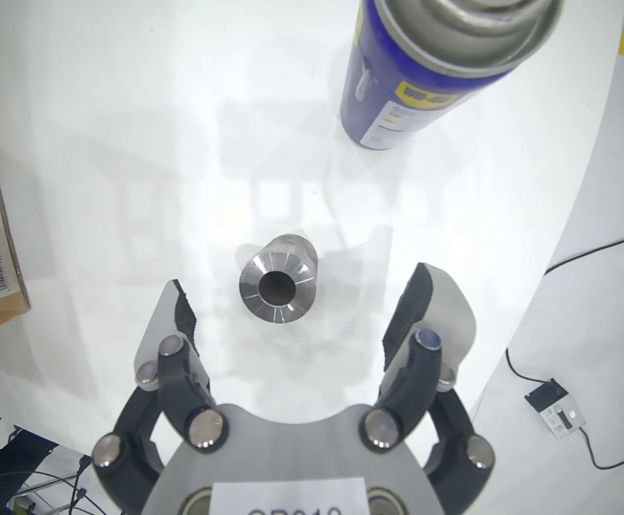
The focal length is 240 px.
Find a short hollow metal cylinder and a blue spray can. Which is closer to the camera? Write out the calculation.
Short hollow metal cylinder: pixel (277, 289), depth ≈ 12.0 cm
Blue spray can: pixel (413, 73), depth ≈ 5.2 cm
Depths: 5.2 < 12.0
Answer: blue spray can
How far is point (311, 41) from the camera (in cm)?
12.1
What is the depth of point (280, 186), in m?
0.147
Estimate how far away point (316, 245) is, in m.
0.156
